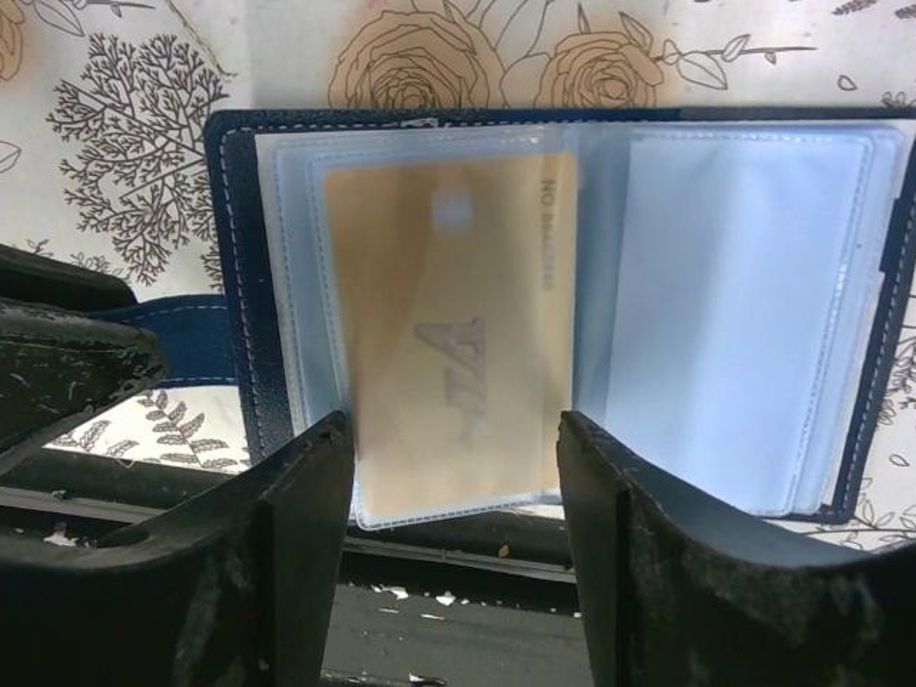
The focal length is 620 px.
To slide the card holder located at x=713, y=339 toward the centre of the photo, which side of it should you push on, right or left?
right

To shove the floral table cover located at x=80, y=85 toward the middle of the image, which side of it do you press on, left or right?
left

